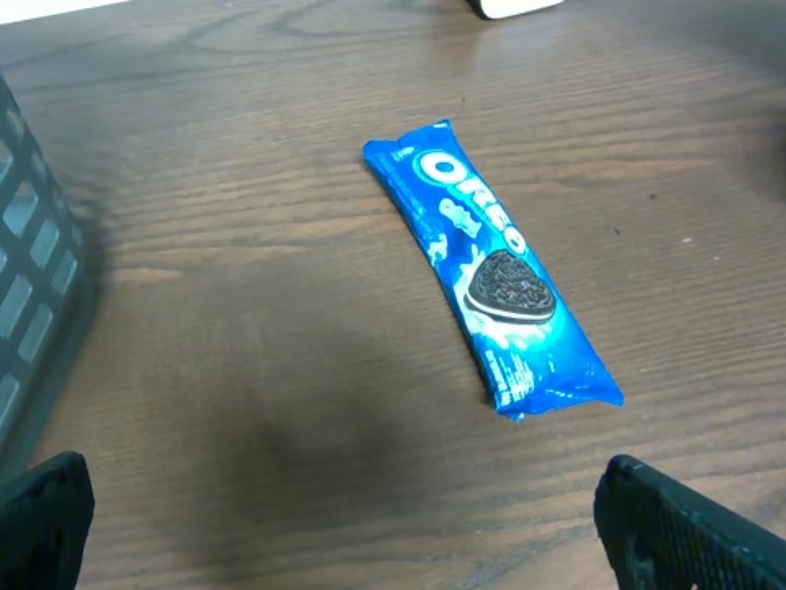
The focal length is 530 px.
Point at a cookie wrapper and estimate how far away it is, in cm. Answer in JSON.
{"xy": [544, 374], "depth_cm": 24.1}
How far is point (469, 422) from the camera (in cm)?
25.5
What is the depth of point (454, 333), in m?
0.282
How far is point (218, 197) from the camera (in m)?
0.349
